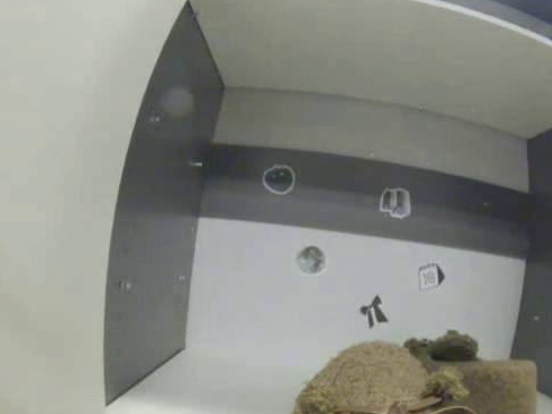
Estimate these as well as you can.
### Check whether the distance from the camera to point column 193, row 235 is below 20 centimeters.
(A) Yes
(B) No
B

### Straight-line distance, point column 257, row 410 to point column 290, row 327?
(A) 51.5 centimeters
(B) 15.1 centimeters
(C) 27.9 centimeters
B

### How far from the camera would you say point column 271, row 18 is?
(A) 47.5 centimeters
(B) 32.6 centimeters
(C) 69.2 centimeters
B

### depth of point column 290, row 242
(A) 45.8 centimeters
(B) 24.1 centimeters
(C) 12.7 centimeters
A

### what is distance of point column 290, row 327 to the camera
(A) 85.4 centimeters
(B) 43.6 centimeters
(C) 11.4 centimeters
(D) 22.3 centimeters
B

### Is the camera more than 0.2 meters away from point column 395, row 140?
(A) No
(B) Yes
B

